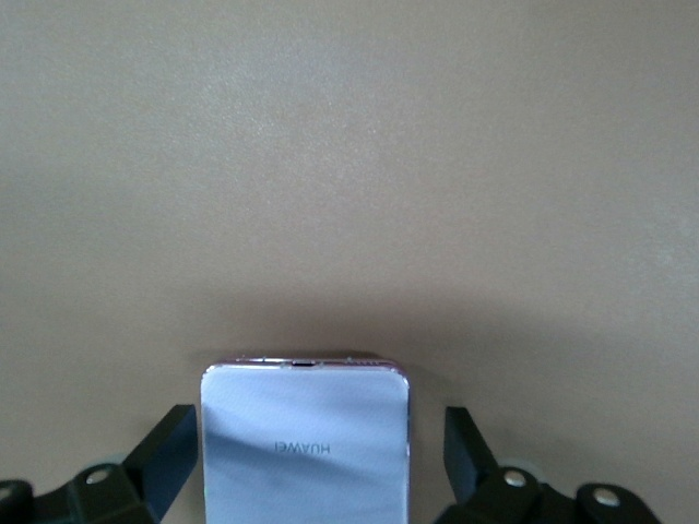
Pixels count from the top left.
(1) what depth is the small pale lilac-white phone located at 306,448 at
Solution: Roughly 5.6 in.
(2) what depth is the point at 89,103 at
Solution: Roughly 6.2 in.
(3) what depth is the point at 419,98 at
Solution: Roughly 6.1 in.
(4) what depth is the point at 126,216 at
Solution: Roughly 6.3 in.
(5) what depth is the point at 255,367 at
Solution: Roughly 5.6 in.
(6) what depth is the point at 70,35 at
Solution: Roughly 6.1 in.
